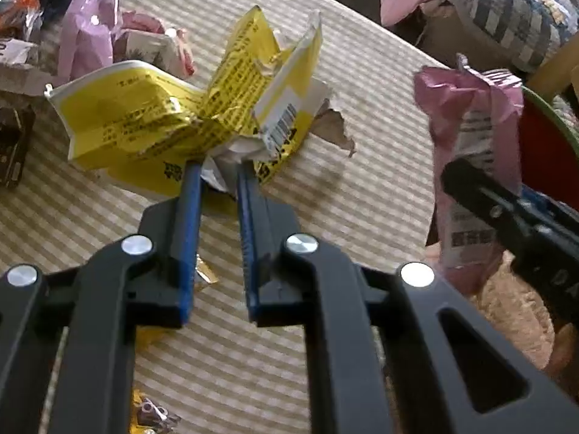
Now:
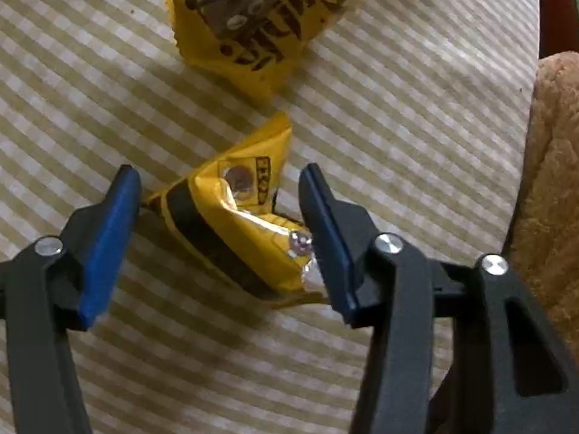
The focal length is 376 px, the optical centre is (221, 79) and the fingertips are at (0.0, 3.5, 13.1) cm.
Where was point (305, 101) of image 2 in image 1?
[188, 356]
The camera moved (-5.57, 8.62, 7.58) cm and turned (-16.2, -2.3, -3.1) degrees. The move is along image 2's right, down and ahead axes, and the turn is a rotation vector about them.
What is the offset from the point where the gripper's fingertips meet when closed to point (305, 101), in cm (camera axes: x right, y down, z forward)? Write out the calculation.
Same point in image 1: (188, 356)
Lens distortion: too large to triangulate
Depth: about 14.8 cm
Right of the camera = (x - centre x) * depth / focal length = (305 - 221) * 14.8 / 376 = 3.3 cm
Down from the camera = (y - centre y) * depth / focal length = (101 - 79) * 14.8 / 376 = 0.9 cm
Offset = (right, down, depth) - fingertips = (3.3, 0.9, 14.8) - (0.0, 3.5, 13.1) = (3.3, -2.6, 1.7) cm
Between the fingers? no
